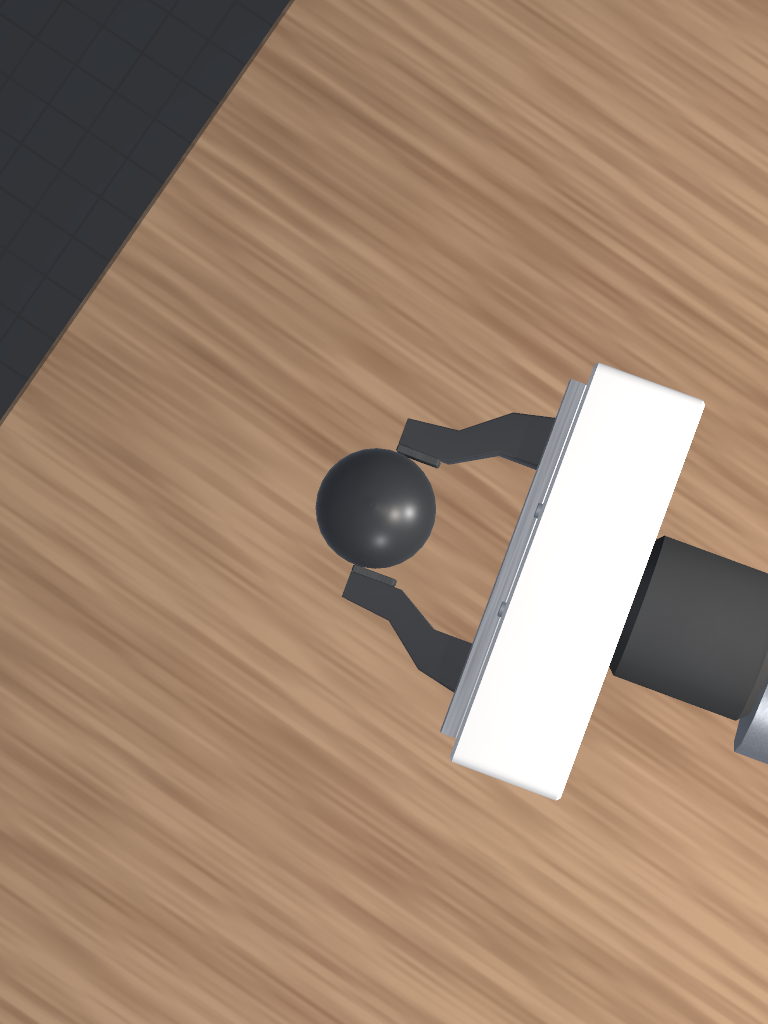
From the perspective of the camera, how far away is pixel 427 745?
1.196m

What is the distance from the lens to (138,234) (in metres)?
1.206

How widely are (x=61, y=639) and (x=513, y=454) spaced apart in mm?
359

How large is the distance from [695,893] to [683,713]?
0.078 metres

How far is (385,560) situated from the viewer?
89.9cm

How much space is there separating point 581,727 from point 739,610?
63mm

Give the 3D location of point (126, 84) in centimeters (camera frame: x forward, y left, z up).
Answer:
(194.3, 18.2, 30.2)

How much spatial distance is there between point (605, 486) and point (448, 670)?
7.9 centimetres

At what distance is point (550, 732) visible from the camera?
2.882 feet

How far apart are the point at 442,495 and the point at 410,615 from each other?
306mm

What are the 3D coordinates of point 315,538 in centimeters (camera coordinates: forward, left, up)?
(120.0, 3.0, -1.2)

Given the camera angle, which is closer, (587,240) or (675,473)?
(675,473)

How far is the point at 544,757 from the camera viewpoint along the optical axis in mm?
878

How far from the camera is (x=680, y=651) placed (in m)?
0.879

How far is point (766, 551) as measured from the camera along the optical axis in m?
1.199

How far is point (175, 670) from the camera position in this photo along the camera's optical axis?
3.927 ft

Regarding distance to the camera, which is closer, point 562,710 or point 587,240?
point 562,710

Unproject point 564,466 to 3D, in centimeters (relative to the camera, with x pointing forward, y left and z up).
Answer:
(88.2, -5.8, 1.5)

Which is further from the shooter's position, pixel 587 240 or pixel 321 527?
pixel 587 240

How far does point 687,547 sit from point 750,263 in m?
0.339

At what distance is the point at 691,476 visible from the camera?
1.201 metres
